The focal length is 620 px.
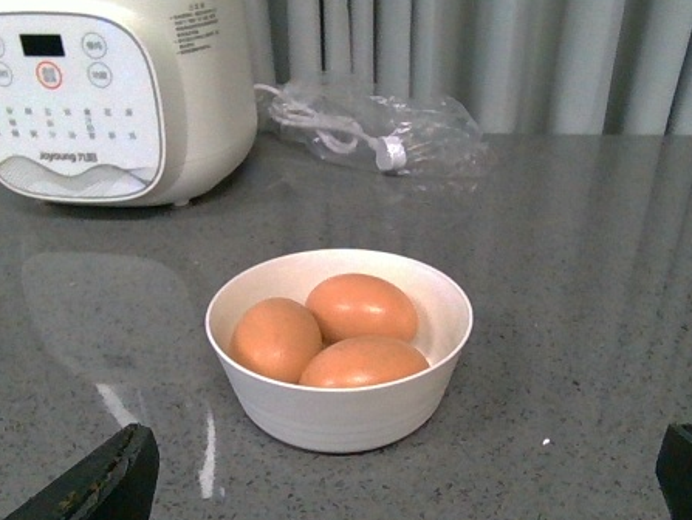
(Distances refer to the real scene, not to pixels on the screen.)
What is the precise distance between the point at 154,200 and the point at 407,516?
0.343 m

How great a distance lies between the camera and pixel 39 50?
430 millimetres

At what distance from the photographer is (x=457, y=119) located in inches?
23.94

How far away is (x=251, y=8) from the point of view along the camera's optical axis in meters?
0.668

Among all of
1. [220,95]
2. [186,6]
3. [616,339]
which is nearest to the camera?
[616,339]

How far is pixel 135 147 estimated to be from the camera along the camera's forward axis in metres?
0.453

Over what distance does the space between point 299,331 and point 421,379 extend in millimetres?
65

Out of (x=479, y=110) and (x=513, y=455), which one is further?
(x=479, y=110)

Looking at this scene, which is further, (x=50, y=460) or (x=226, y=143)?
(x=226, y=143)

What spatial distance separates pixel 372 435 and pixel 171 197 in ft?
1.024

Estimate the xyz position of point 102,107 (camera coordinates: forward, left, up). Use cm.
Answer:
(44.1, 17.1, 10.7)

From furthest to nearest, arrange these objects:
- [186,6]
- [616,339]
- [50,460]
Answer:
[186,6] → [616,339] → [50,460]

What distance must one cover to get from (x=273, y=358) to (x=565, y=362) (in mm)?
156

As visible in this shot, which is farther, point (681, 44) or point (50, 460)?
point (681, 44)

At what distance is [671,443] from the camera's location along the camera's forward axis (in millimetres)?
96

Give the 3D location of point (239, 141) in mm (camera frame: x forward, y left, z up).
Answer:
(535, 91, 101)

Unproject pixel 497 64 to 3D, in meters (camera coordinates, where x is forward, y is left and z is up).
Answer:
(0.688, -0.166, 0.214)

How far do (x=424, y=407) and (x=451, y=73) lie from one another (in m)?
0.532

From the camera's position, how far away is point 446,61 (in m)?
0.693

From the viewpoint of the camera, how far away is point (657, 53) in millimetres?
676

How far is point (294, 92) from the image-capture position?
69.4cm

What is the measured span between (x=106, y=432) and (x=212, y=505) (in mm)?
71

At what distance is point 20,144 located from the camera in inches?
18.19
